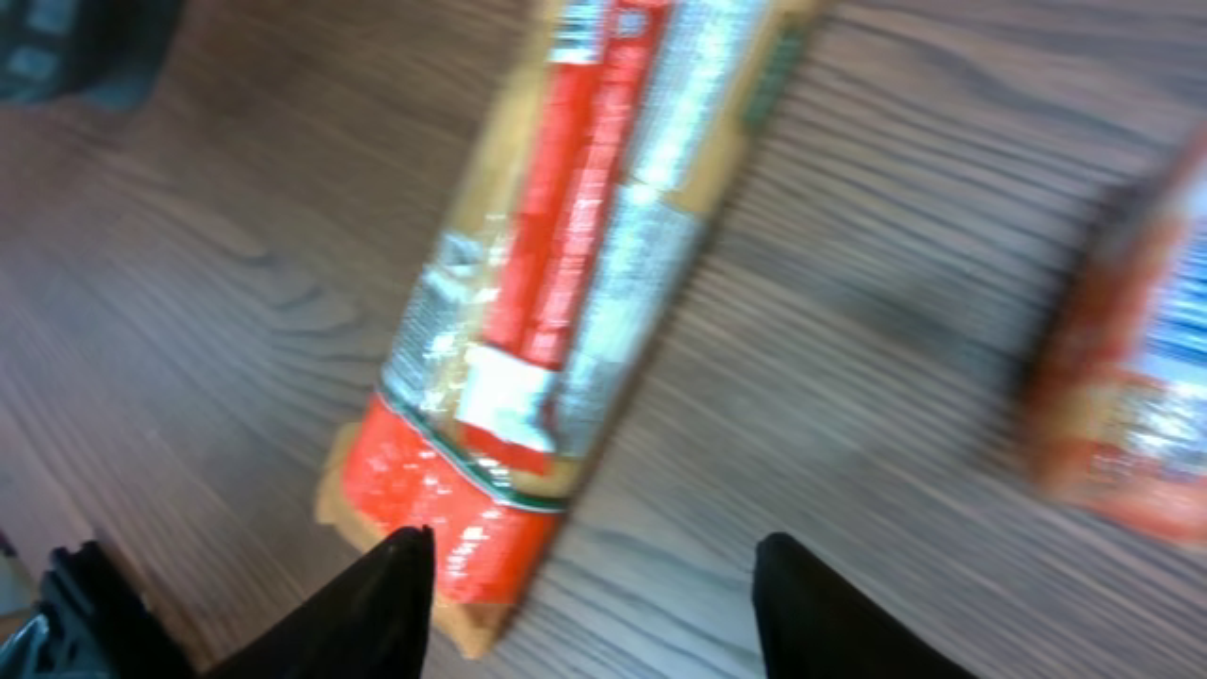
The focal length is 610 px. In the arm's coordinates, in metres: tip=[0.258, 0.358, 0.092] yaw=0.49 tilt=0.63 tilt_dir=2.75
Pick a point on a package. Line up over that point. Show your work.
Package: pixel (647, 78)
Spot straight below the gripper: (738, 465)
Gap right in the image ≈ -0.017 m
Gap up in the image ≈ 0.109 m
Image right, in the arm's axes = (cos(yaw), sin(yaw)) = (cos(0.49), sin(0.49)) = (0.882, 0.471)
Image up, in the arm's axes = (-sin(yaw), cos(yaw)) = (-0.471, 0.882)
Move = gap right × image right + gap up × image up = -0.017 × (0.882, 0.471) + 0.109 × (-0.471, 0.882) = (-0.066, 0.088) m
New position = tip + move = (0.258, 0.358) + (-0.066, 0.088) = (0.192, 0.446) m
Length of the move = √((-0.066)² + 0.088²) = 0.110 m
Lined up already (within 0.02 m)? 0.110 ≥ 0.02, so no
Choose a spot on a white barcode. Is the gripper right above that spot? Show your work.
White barcode: pixel (572, 48)
Spot straight below the gripper: (738, 465)
Gap right in the image ≈ -0.037 m
Gap up in the image ≈ 0.118 m
Image right, in the arm's axes = (cos(yaw), sin(yaw)) = (cos(0.49), sin(0.49)) = (0.882, 0.471)
Image up, in the arm's axes = (-sin(yaw), cos(yaw)) = (-0.471, 0.882)
Move = gap right × image right + gap up × image up = -0.037 × (0.882, 0.471) + 0.118 × (-0.471, 0.882) = (-0.088, 0.087) m
New position = tip + move = (0.258, 0.358) + (-0.088, 0.087) = (0.170, 0.445) m
Length of the move = √((-0.088)² + 0.087²) = 0.124 m
Lined up (within 0.02 m)? 0.124 ≥ 0.02, so no
